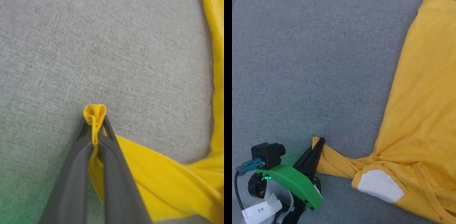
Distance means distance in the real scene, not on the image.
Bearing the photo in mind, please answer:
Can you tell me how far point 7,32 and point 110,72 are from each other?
2.91 inches

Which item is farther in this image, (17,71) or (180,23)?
(180,23)

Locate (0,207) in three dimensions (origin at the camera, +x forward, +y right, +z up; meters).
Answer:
(0.071, -0.057, -0.050)

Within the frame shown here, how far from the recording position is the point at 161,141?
12.7cm

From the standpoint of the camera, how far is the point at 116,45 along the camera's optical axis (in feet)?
0.399

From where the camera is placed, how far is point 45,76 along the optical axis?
0.092 meters

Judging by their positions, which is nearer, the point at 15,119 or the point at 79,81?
the point at 15,119

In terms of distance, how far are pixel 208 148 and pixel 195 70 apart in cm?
7.5

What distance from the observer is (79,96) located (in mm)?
101

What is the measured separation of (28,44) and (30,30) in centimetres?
1.0

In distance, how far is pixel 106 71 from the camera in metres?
0.114

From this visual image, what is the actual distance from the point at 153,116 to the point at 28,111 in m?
0.092

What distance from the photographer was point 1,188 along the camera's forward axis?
2.87 inches

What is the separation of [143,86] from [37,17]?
93 millimetres

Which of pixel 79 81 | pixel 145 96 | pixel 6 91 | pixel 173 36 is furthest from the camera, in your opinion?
pixel 173 36

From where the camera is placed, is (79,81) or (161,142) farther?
(161,142)

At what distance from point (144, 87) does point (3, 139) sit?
106 millimetres

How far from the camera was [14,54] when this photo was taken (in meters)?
0.086

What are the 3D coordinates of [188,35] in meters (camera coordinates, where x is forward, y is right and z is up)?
(0.169, 0.080, 0.081)

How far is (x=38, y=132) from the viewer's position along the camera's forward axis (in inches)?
3.38

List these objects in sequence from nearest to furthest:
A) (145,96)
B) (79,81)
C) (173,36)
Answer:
(79,81) → (145,96) → (173,36)

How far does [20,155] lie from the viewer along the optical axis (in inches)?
3.13

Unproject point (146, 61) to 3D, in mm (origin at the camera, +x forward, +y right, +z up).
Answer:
(133, 29, 43)
